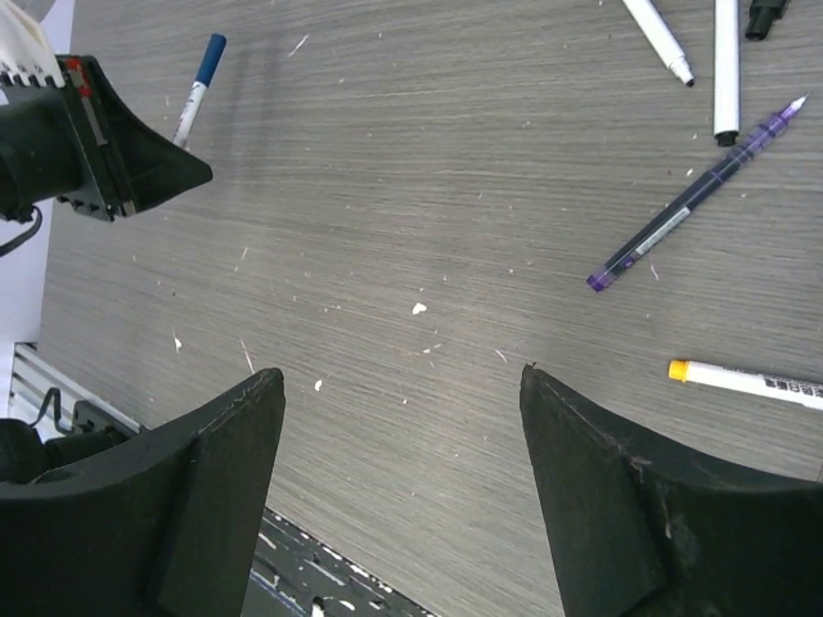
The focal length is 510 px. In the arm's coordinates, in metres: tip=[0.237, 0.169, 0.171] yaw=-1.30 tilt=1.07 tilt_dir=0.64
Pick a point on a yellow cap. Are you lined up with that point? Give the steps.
Yellow cap: at (678, 369)
Spot straight below the gripper: (560, 364)
Gap right in the picture ≈ 0.060 m
Gap up in the picture ≈ -0.002 m
Picture right, in the arm's axes = (cos(yaw), sin(yaw)) = (cos(-1.30), sin(-1.30)) = (0.267, -0.964)
Picture up, in the arm's axes = (-sin(yaw), cos(yaw)) = (0.964, 0.267)
Move = gap right × picture right + gap up × picture up = 0.060 × (0.267, -0.964) + (-0.002) × (0.964, 0.267) = (0.014, -0.058) m
Target = tip + move = (0.237, 0.169) + (0.014, -0.058) = (0.251, 0.111) m
Length of the move = √(0.014² + (-0.058)²) = 0.060 m
Lined up (within 0.02 m)? 0.060 ≥ 0.02, so no
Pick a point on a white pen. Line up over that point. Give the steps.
White pen: at (684, 73)
Spot straight below the gripper: (560, 364)
Gap right in the picture ≈ 0.069 m
Gap up in the picture ≈ 0.141 m
Picture right, in the arm's axes = (cos(yaw), sin(yaw)) = (cos(-1.30), sin(-1.30)) = (0.267, -0.964)
Picture up, in the arm's axes = (-sin(yaw), cos(yaw)) = (0.964, 0.267)
Move = gap right × picture right + gap up × picture up = 0.069 × (0.267, -0.964) + 0.141 × (0.964, 0.267) = (0.154, -0.029) m
Target = tip + move = (0.237, 0.169) + (0.154, -0.029) = (0.391, 0.140) m
Length of the move = √(0.154² + (-0.029)²) = 0.157 m
Already lined up (within 0.02 m)? 0.157 ≥ 0.02, so no
